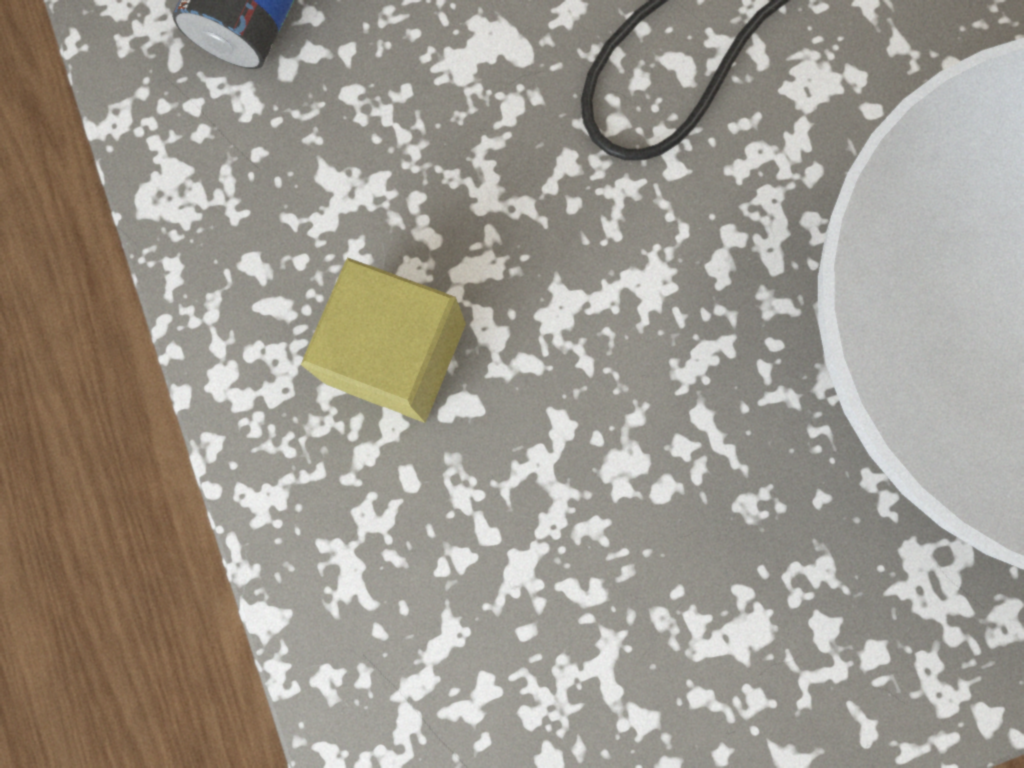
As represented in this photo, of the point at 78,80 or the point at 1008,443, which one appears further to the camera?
the point at 78,80

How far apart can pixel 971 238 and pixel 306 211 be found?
0.225 m

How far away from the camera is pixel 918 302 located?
31.5cm

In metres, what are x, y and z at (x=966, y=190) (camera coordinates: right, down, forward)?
(0.148, -0.063, 0.312)

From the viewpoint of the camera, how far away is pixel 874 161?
28.0 centimetres

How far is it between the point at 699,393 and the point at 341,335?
118 millimetres

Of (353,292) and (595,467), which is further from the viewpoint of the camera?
(595,467)

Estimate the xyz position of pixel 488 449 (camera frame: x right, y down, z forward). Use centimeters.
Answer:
(-0.8, 2.2, 31.7)

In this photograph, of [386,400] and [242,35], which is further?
[242,35]

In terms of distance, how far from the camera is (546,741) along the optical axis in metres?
0.299

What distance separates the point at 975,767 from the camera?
29.3 centimetres

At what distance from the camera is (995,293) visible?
0.316 m

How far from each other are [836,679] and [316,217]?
0.229 m

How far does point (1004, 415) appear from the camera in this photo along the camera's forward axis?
0.308m

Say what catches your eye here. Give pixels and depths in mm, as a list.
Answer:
- cube (385, 339): 289 mm

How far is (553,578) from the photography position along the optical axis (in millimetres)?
309

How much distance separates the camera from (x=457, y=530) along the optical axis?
313 mm

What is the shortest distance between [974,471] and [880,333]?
52 millimetres
